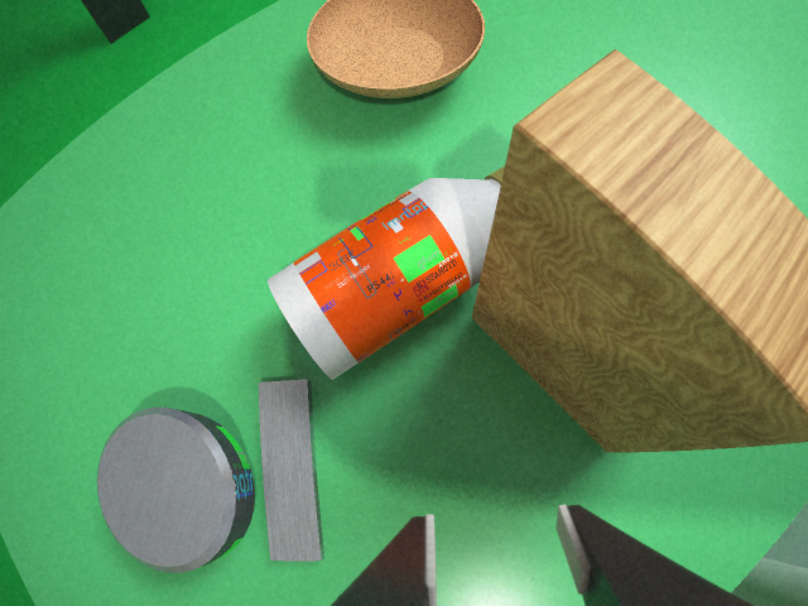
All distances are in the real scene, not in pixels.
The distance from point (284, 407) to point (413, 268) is 10.1 cm.
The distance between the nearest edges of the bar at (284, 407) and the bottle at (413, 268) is 1.3 cm.
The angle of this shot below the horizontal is 73 degrees.
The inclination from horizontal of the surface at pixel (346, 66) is 32 degrees.
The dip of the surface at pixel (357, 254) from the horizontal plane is 9 degrees.
